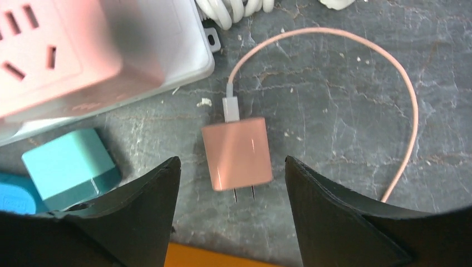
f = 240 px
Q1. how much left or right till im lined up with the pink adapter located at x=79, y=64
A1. That's 53 mm to the left.

